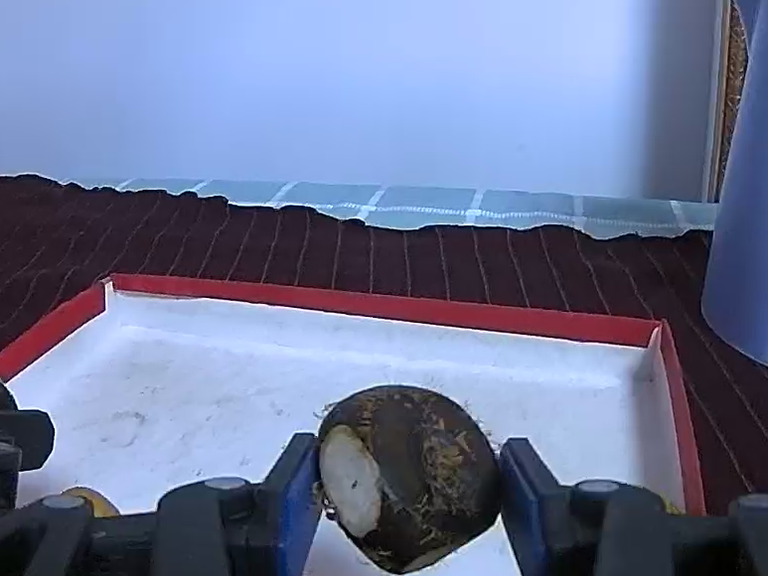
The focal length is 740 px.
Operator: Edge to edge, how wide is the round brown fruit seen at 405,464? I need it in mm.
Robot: I'd put it at 29 millimetres.
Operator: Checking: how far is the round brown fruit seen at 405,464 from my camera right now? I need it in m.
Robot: 0.120 metres or so.
